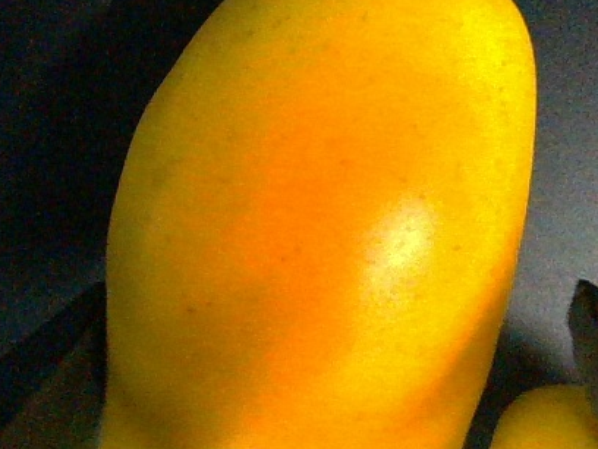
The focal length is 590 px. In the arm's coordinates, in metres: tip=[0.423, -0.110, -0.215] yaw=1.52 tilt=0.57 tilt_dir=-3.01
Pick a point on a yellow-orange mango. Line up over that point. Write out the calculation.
Yellow-orange mango: at (326, 144)
Where the gripper would land: (327, 298)
Offset right in the picture: about 0.000 m
Offset up in the picture: about 0.024 m
Picture right, in the arm's axes = (cos(yaw), sin(yaw)) = (cos(1.52), sin(1.52)) = (0.051, 0.999)
Picture up, in the arm's axes = (-sin(yaw), cos(yaw)) = (-0.999, 0.051)
Move = offset right * picture right + offset up * picture up = 0.000 * (0.051, 0.999) + 0.024 * (-0.999, 0.051) = (-0.024, 0.001) m
Goal = tip + move = (0.423, -0.110) + (-0.024, 0.001) = (0.399, -0.109) m
Distance to move = sqrt((-0.024)^2 + 0.001^2) = 0.024 m
Already lined up (within 0.02 m)? 0.024 >= 0.02, so no
